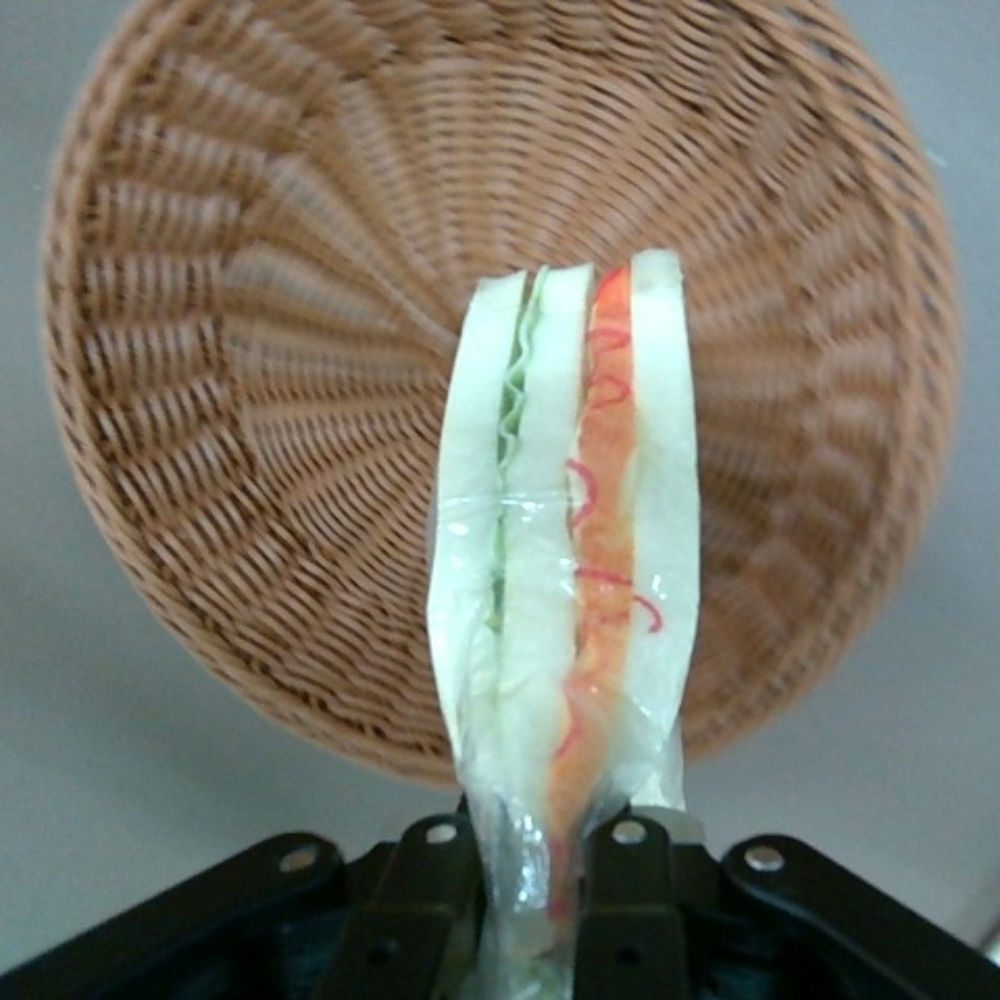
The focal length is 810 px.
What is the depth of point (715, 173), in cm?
26.7
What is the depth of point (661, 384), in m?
0.156
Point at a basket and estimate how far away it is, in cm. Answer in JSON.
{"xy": [263, 315], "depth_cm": 29.9}
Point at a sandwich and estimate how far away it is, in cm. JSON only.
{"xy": [561, 623], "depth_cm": 13.4}
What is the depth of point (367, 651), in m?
0.315
